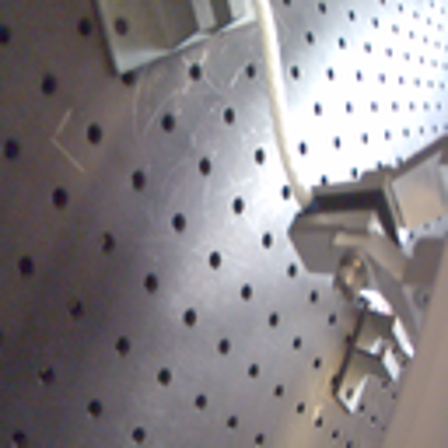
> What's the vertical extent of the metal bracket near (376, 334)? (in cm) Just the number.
3.0
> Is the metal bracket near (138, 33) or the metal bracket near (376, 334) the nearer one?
metal bracket near (138, 33)
